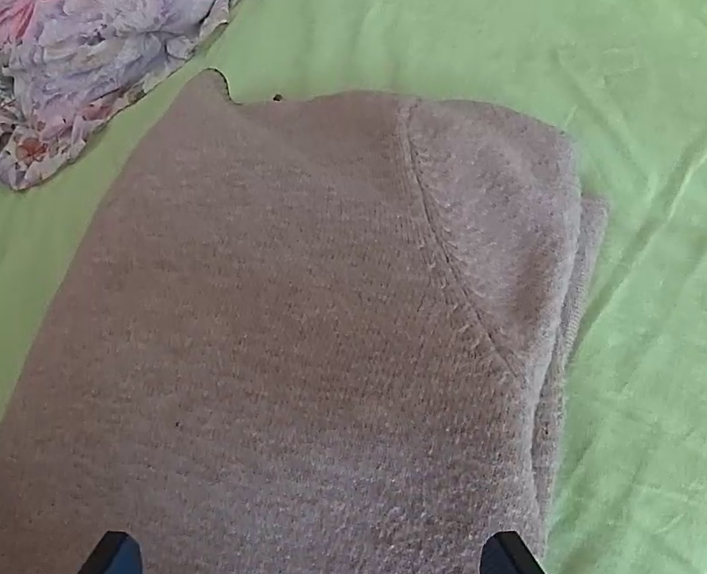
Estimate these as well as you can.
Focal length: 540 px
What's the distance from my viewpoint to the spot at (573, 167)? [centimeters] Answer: 22.6
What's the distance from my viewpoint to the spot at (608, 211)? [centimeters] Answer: 24.3
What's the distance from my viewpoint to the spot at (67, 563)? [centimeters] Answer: 16.2
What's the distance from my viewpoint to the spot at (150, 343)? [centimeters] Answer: 19.3
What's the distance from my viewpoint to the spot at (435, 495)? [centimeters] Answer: 14.6
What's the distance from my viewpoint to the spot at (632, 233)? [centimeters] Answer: 23.9
